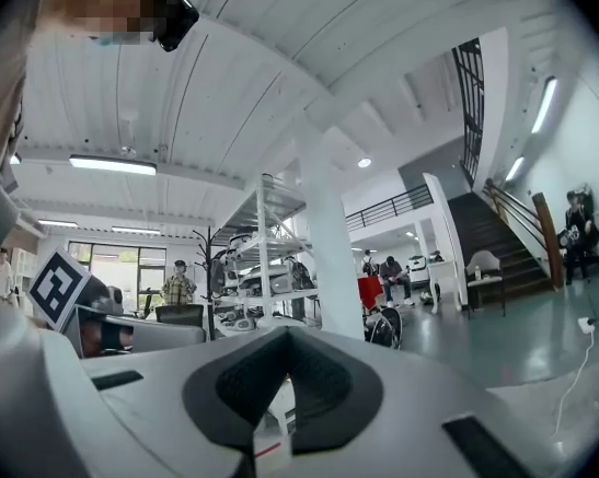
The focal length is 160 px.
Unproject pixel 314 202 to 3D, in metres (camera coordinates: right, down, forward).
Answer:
(0.123, -0.288, 1.295)

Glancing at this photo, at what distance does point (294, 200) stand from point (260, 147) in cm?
102.6

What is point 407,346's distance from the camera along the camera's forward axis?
49.43 inches

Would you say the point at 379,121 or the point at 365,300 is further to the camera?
the point at 379,121

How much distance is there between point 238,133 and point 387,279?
3.501 meters

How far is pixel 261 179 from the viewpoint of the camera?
1.134 metres

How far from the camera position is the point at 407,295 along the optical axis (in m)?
2.852

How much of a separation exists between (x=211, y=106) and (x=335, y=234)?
5.502 feet

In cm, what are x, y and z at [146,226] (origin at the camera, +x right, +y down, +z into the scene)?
(-391.9, -33.2, 327.4)

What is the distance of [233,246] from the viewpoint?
1.342m

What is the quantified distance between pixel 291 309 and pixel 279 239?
7.643 ft

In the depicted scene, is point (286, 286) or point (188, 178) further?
point (188, 178)

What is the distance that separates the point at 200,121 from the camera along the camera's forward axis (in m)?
1.354

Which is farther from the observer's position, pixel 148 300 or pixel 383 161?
pixel 383 161

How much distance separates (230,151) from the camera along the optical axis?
1862mm

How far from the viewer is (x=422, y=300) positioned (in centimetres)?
250.5

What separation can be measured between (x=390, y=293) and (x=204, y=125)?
3931 millimetres

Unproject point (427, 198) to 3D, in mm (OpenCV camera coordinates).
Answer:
(4267, -1357, 4697)

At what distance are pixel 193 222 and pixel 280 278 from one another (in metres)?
3.174

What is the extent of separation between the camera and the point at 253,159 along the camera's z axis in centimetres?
208.4

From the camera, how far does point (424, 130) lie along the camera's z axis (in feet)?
14.958

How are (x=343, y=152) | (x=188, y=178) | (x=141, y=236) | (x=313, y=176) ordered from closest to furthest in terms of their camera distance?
1. (x=313, y=176)
2. (x=188, y=178)
3. (x=141, y=236)
4. (x=343, y=152)

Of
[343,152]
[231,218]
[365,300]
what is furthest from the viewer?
[343,152]
